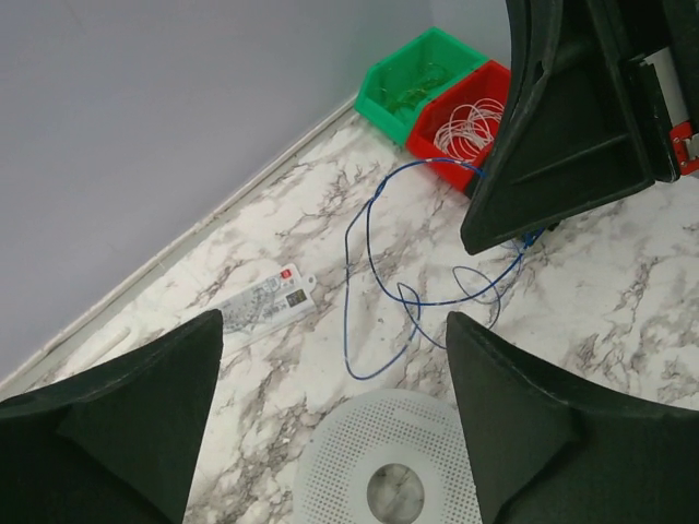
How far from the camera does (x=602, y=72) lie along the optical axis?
0.169 meters

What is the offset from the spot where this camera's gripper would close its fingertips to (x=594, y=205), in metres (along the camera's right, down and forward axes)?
(0.113, -0.046, 0.038)

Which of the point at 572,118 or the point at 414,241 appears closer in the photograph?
the point at 572,118

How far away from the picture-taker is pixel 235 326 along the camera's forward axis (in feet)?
1.889

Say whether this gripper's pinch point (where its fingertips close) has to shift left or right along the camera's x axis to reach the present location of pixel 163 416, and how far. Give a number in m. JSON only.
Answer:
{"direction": "left", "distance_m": 0.038}

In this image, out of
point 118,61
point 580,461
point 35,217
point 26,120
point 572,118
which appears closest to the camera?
point 580,461

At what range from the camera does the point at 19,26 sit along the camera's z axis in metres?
0.372

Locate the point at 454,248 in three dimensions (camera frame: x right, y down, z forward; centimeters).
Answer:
(14.1, -2.6, 59.6)

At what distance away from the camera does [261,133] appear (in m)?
0.658

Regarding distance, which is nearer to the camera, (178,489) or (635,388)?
(178,489)

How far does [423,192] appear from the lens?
0.645m

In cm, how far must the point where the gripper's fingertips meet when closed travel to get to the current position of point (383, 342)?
40.6

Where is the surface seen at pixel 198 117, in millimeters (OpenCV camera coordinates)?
(-203, -196, 557)

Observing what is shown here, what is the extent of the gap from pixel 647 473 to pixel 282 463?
0.497 m

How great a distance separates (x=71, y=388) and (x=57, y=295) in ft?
1.948

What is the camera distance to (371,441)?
16.94 inches

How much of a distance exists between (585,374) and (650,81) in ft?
1.404

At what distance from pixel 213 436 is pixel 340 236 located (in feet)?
1.022

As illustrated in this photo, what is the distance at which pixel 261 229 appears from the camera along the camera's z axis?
647 millimetres

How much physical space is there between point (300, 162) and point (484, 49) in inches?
15.66

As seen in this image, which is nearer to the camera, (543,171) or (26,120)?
(543,171)

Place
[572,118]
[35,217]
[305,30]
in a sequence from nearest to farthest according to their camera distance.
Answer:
[572,118] → [35,217] → [305,30]

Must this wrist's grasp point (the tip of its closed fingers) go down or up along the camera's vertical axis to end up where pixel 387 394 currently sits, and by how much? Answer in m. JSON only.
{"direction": "down", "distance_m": 0.115}

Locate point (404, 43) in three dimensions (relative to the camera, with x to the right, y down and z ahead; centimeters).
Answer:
(9.4, -40.9, 77.6)

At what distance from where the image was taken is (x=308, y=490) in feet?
1.363

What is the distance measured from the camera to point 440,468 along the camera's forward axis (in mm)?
412

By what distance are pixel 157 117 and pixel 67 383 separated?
1.674ft
